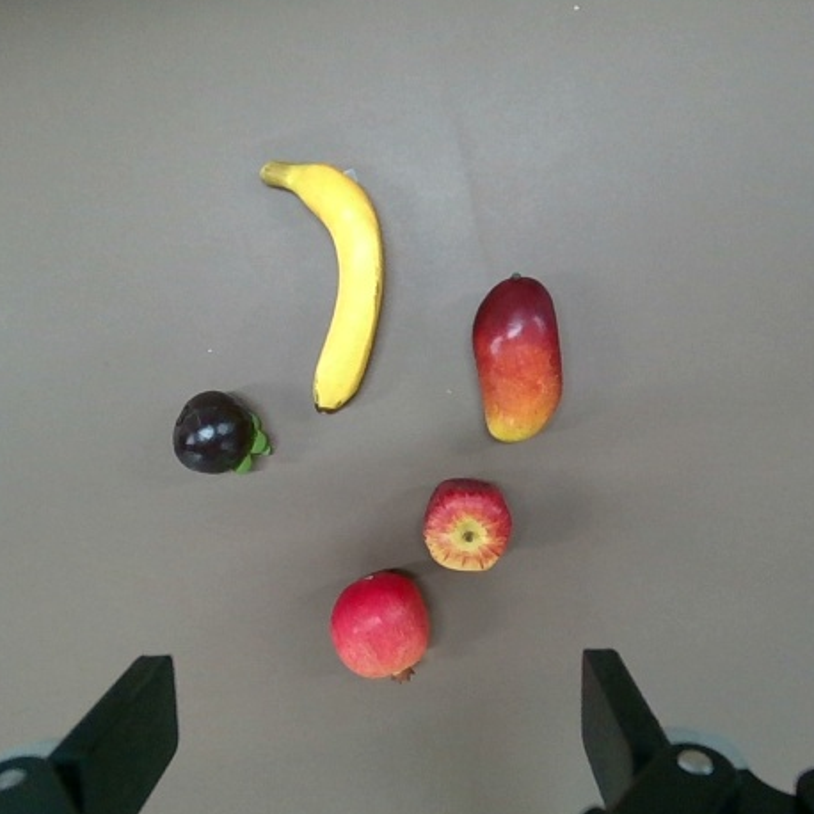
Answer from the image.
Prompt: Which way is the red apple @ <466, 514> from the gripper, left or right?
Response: Right, judging by the image.

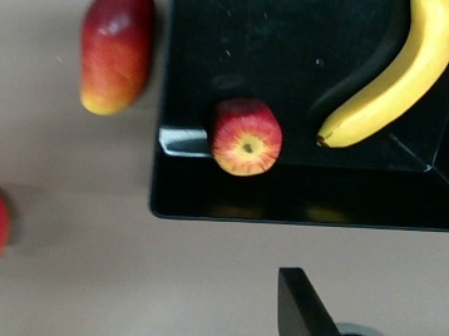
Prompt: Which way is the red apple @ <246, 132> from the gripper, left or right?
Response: Right, judging by the image.

